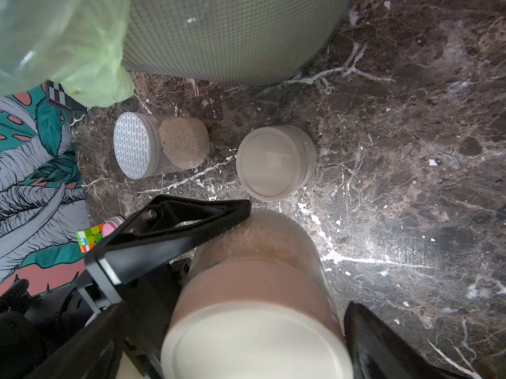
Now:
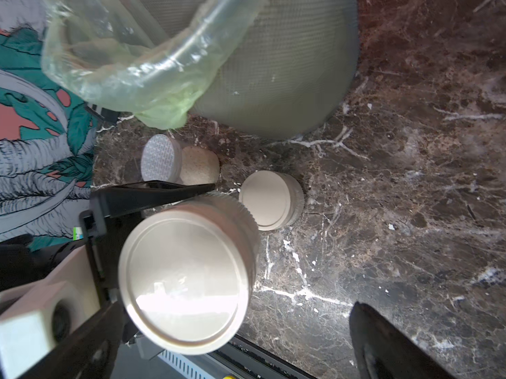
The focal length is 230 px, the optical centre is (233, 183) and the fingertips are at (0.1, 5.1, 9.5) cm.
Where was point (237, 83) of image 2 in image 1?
[187, 1]
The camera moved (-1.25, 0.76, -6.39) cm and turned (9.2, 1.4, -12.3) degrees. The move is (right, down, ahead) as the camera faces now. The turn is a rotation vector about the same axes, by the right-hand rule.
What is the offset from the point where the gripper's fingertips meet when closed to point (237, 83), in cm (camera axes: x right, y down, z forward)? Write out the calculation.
Match in image 1: (187, 1)
Lens distortion: small
Corrected for the turn = (187, 1) rotated by (-9.2, -1.4, 12.3) degrees = (218, 49)
Shift in y = 49 - 83 = -34 px
Pixels from centre = 49 - 183 = -134 px
Depth = (focal length * move down - pixels from centre * move ahead) / shift = (230 * 0.76 - (-134) * (-6.39)) / (-34) = (174.8 - 856.26) / (-34) = -681.46 / (-34) = 20.0 cm
Right of the camera ~ 0.3 cm
Down from the camera ~ -8.1 cm
From the fingertips = (right, down, depth) - fingertips = (0.3, -8.1, 20.0) - (0.1, 5.1, 9.5) = (0.2, -13.2, 10.5) cm
Would closing now pinch that exact spot? no
